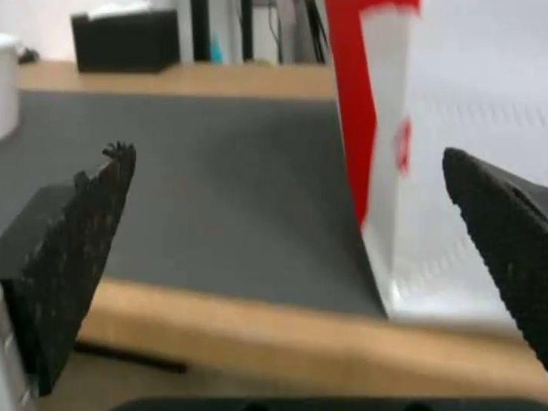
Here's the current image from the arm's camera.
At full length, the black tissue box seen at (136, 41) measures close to 0.226 m.
